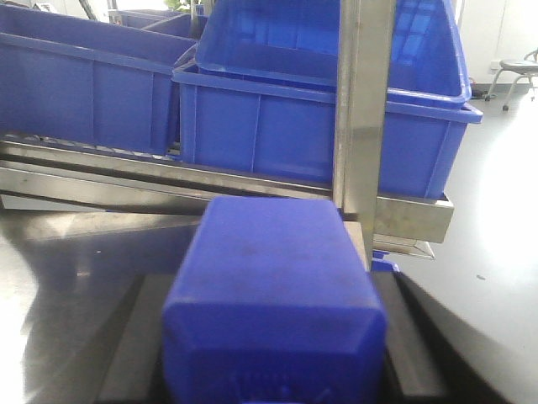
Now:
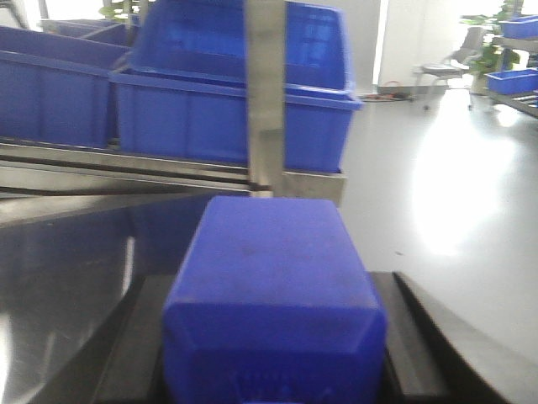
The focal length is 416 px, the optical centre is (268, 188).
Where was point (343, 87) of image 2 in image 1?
[457, 94]
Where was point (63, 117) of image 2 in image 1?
[120, 120]
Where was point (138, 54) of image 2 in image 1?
[204, 49]
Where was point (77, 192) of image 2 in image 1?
[134, 209]
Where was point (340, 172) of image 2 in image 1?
[446, 199]
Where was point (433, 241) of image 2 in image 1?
[519, 264]
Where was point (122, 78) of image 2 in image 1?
[186, 77]
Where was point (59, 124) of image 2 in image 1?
[116, 128]
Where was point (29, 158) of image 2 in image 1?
[82, 166]
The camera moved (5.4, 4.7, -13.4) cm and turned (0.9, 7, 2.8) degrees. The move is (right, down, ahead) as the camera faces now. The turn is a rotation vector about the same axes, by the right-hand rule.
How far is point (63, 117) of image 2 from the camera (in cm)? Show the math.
In image 1: (120, 120)
Lens distortion: small
With the camera's turn undone = (120, 120) rotated by (-0.9, -7, -2.8) degrees = (57, 132)
Parallax in y = 132 - 117 = 15 px
Pixels from centre = 132 - 188 = -56 px
Depth = (focal length * move down - pixels from centre * move ahead) / parallax = (416 * 4.7 - (-56) * (-13.4)) / 15 = (1955.2 - 750.4) / 15 = 1204.8 / 15 = 80.3 cm
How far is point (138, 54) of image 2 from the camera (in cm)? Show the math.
In image 1: (204, 49)
Lens distortion: small
With the camera's turn undone = (204, 49) rotated by (-0.9, -7, -2.8) degrees = (144, 57)
Parallax in x = 144 - 138 = 6 px, too small to triangulate
Depth: about 76.9 cm
